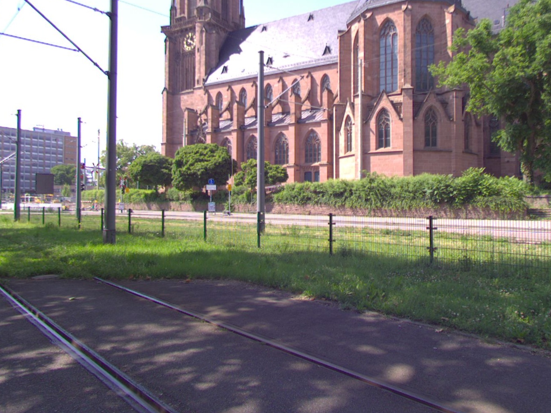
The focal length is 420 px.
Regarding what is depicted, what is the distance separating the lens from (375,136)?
1603 inches

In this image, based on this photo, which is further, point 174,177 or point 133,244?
point 174,177

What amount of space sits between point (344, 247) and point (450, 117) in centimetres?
3217

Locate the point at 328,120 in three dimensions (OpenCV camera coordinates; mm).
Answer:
(6940, -10974, 54730)

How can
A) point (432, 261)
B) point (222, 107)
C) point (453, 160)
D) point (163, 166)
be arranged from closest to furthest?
point (432, 261), point (453, 160), point (163, 166), point (222, 107)

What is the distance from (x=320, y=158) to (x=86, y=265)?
48.7m

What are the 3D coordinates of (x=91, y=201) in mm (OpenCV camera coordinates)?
(-30427, -969, 72964)

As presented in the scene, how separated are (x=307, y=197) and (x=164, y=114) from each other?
47.8 meters

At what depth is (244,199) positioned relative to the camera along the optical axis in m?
45.7

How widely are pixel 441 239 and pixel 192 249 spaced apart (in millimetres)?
9545

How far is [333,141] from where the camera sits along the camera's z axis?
55055 millimetres

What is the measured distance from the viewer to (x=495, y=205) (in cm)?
2763

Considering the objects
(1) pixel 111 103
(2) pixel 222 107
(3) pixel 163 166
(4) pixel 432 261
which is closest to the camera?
(4) pixel 432 261

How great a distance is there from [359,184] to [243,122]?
33.1m

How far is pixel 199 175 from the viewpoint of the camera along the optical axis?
157ft

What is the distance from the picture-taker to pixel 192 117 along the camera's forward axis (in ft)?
228

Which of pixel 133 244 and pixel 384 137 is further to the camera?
pixel 384 137

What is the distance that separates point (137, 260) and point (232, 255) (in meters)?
2.28

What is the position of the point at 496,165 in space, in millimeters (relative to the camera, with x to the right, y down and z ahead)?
(24083, -4325, 44183)

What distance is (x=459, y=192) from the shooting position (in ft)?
94.7

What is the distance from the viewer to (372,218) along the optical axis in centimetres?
3424

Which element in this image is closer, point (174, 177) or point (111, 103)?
point (111, 103)

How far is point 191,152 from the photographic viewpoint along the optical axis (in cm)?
5133
